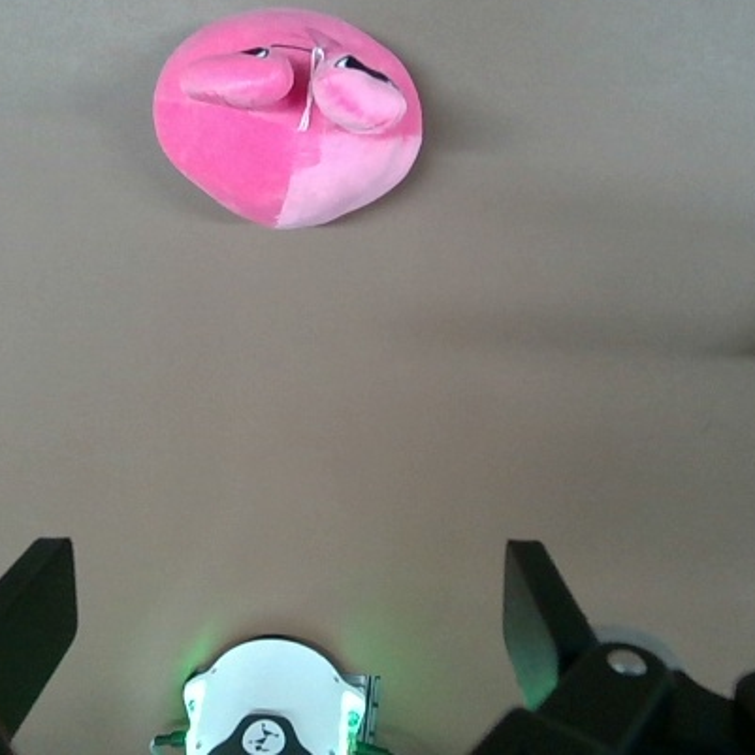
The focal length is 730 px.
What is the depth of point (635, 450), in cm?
64.3
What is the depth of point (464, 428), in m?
0.64
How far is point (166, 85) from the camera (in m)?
0.48
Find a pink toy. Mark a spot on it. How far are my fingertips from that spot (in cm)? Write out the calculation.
Where the fingertips would meet: pixel (291, 587), depth ≈ 16.4 cm
Pink toy: pixel (287, 113), depth ≈ 43.0 cm
Forward = object depth - fingertip depth = 43.0 - 16.4 = 26.6 cm
Right of the fingertips ≈ -1.9 cm
Down from the fingertips ≈ -17.9 cm
Straight-line distance = √(forward² + right² + down²) = √(26.6² + (-1.9)² + (-17.9)²) = 32.1 cm
